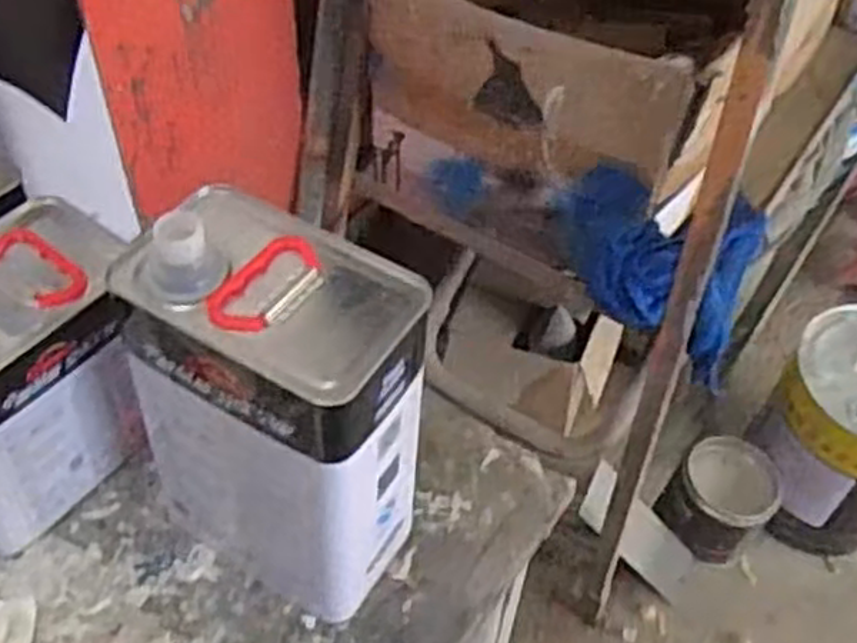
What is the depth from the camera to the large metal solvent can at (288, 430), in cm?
63.8
